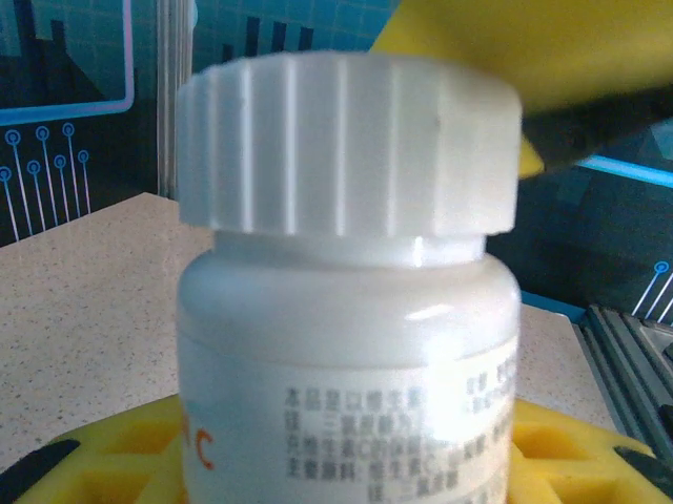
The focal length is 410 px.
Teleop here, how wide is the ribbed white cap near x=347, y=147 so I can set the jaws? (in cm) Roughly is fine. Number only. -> 2
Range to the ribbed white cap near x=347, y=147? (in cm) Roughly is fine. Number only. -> 5
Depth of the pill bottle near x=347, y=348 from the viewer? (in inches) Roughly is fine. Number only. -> 2
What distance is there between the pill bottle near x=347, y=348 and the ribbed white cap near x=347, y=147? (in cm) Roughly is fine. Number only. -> 2
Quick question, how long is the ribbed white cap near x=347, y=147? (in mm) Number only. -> 49
